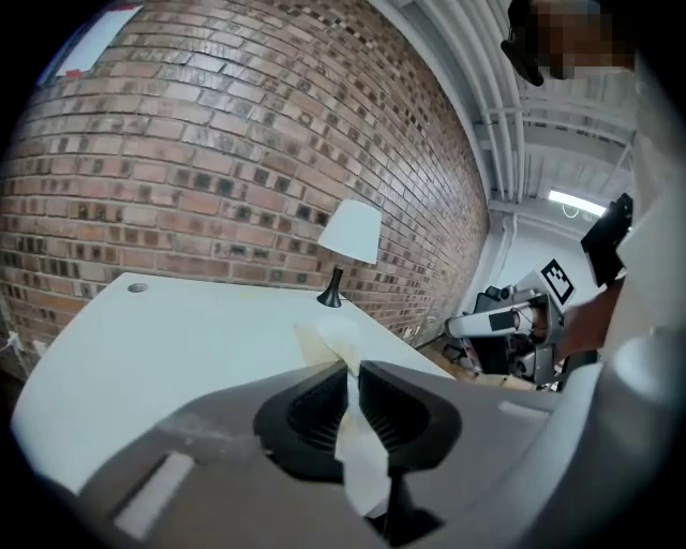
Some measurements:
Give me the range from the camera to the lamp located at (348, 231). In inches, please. Around 18.6 inches.
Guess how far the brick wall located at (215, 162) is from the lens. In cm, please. Around 31.6 centimetres.
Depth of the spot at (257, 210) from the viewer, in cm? Around 44.2 centimetres.
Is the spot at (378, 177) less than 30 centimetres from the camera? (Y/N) N.
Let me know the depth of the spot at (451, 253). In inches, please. Around 58.7 inches.
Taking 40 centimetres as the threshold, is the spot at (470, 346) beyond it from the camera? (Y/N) N.
